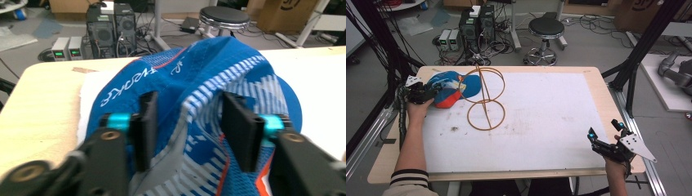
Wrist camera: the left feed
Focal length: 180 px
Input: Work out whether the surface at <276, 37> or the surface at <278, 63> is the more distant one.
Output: The surface at <276, 37>.
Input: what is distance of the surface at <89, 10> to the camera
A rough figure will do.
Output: Approx. 125 centimetres.
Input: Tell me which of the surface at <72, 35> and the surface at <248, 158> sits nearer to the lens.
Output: The surface at <248, 158>.
